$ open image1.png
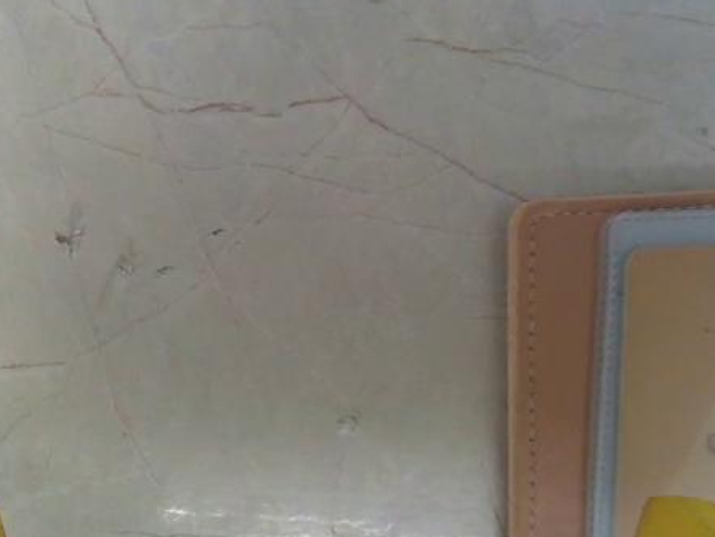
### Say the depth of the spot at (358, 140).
11.5 cm.

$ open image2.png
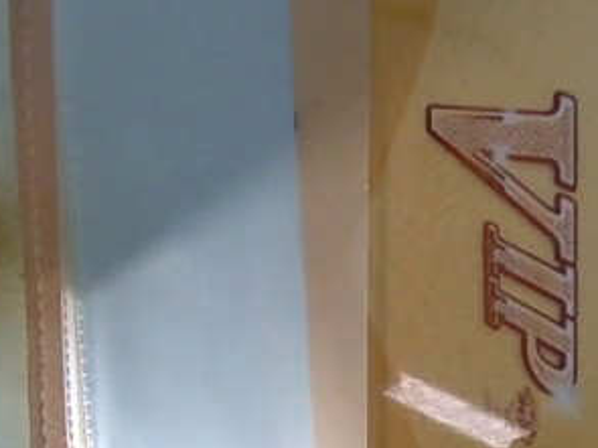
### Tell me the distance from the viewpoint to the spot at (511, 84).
8.0 cm.

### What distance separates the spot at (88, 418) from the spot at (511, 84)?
8.7 cm.

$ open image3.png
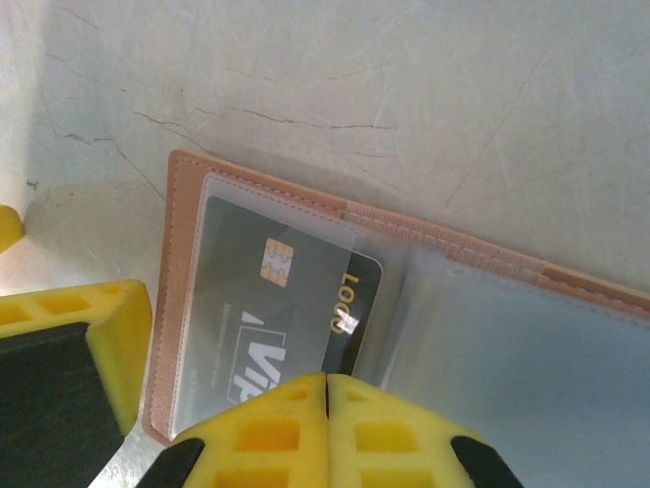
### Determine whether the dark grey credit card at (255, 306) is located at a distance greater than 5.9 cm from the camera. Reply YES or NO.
YES.

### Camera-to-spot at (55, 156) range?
15.6 cm.

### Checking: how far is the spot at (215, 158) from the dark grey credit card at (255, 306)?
4.5 cm.

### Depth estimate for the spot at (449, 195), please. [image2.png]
8.5 cm.

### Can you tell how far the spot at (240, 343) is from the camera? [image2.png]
10.7 cm.

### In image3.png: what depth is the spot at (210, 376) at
12.4 cm.

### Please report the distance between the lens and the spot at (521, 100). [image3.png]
7.9 cm.

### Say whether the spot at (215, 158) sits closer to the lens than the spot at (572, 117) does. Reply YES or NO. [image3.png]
NO.

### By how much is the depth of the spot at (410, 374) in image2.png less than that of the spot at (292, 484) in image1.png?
3.1 cm.

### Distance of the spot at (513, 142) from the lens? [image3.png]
8.1 cm.

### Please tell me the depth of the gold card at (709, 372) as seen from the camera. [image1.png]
12.5 cm.

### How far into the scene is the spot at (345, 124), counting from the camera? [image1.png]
11.4 cm.

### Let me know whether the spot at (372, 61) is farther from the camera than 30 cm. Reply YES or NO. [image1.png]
NO.

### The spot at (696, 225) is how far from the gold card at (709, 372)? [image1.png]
2.9 cm.

